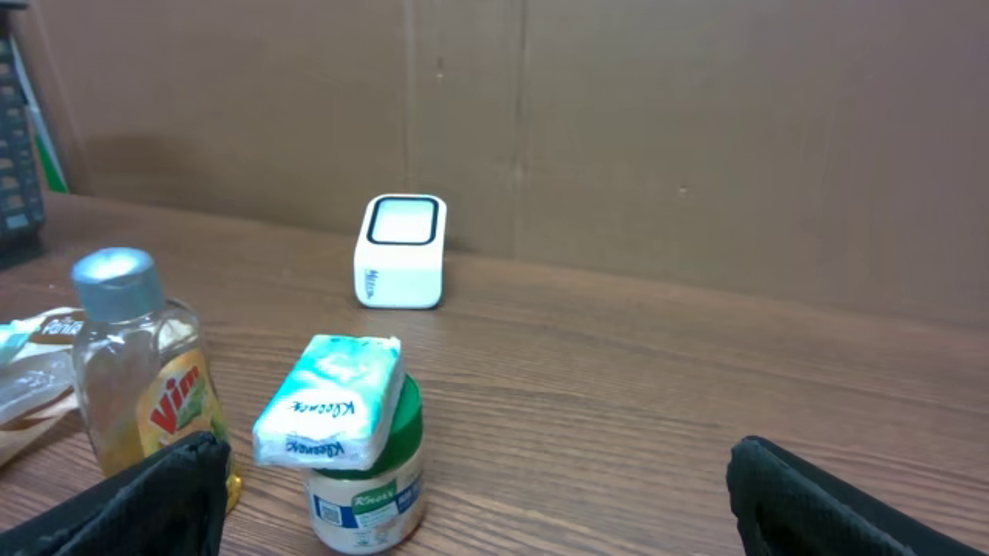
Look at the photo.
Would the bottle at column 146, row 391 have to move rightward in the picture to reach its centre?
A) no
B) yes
B
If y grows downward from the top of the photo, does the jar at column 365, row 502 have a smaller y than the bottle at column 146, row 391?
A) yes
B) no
B
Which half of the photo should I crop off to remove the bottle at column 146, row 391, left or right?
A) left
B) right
A
